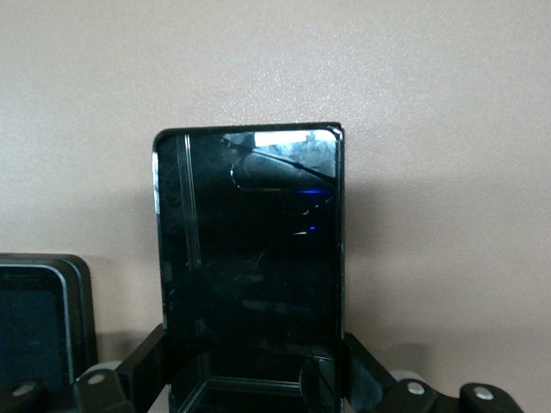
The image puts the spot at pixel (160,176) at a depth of 0.125 m.
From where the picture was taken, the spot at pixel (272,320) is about 0.127 m away.
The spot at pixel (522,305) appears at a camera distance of 0.133 m.
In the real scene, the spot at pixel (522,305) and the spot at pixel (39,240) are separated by 0.203 m, point to point.
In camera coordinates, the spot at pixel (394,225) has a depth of 0.132 m.
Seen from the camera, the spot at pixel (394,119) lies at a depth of 0.126 m.
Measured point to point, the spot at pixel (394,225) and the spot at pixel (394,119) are 0.041 m apart.
